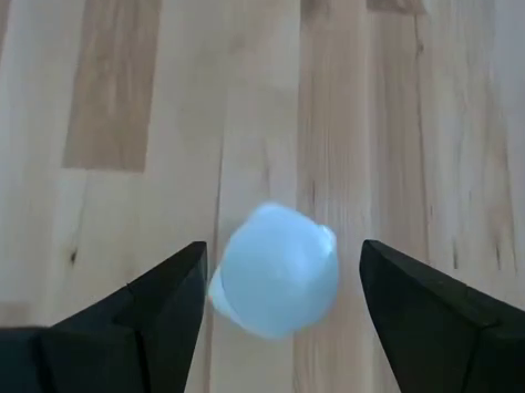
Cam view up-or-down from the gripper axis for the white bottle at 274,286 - down
